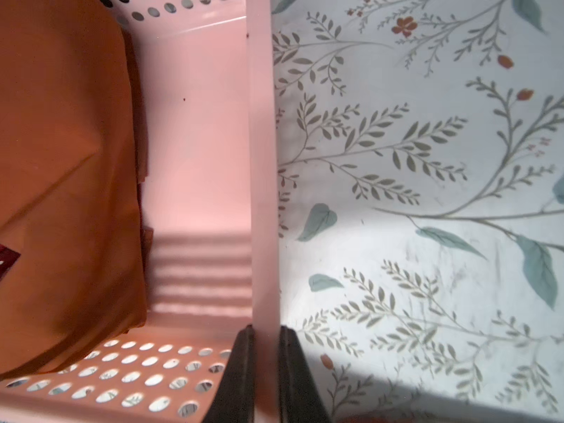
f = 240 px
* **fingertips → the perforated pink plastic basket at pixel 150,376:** 0.093 metres.
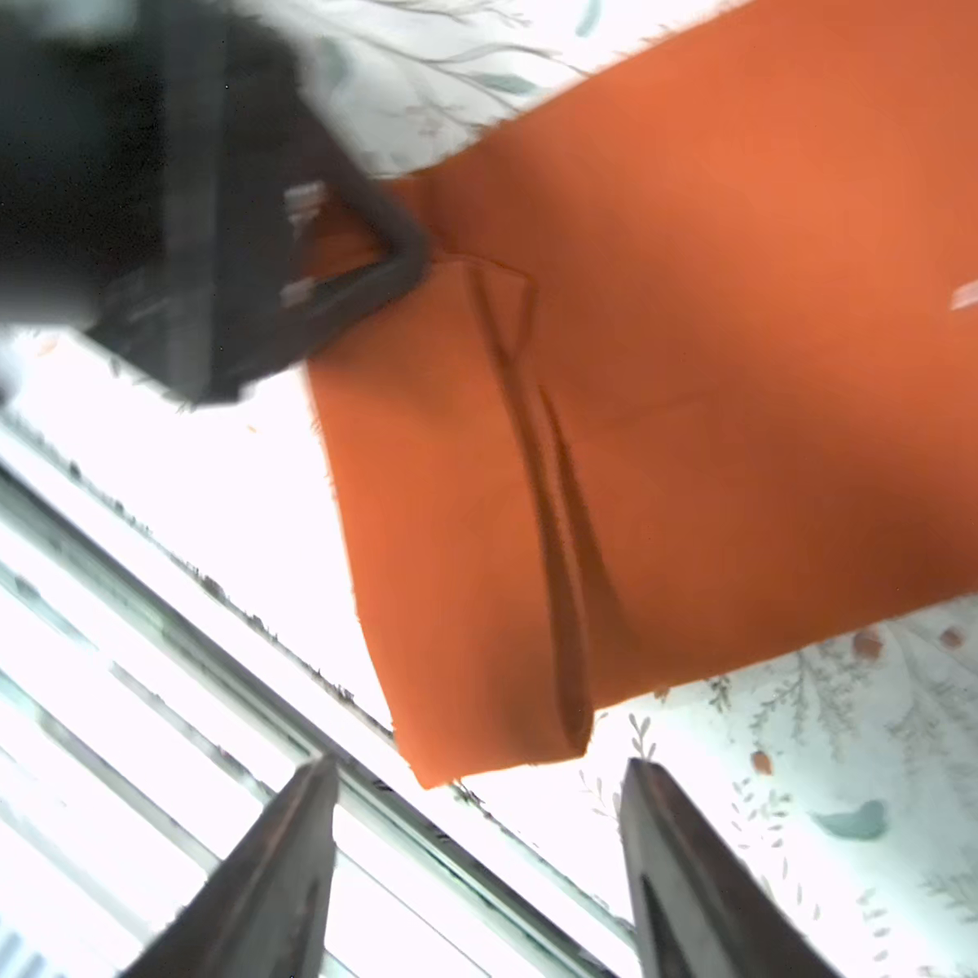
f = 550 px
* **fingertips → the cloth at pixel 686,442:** 0.152 metres.
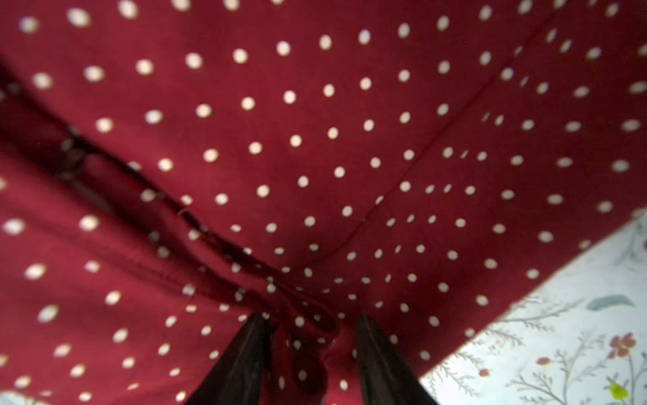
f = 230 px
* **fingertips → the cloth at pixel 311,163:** 0.064 metres.
